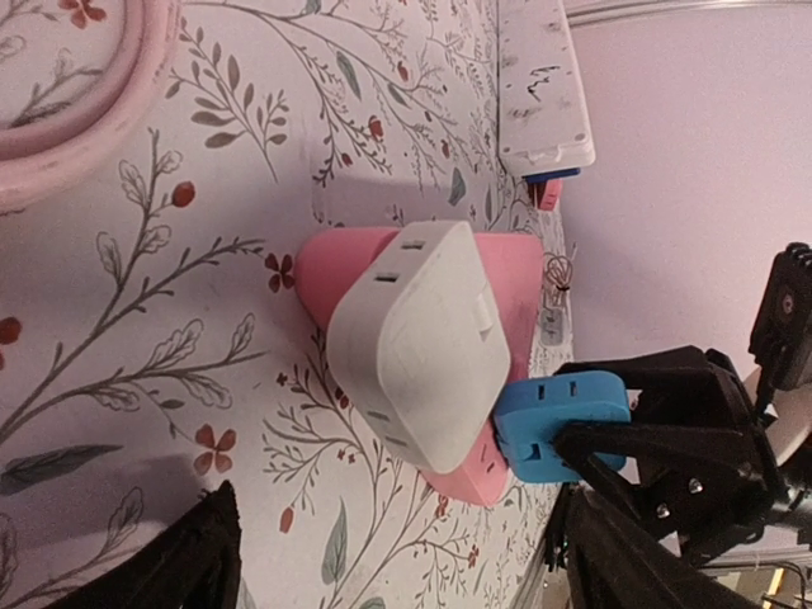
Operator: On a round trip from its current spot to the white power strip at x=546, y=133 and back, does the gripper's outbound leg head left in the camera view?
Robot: no
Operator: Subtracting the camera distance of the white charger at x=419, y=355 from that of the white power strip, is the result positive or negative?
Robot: positive
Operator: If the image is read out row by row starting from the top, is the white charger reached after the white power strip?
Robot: yes
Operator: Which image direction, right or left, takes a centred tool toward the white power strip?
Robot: right
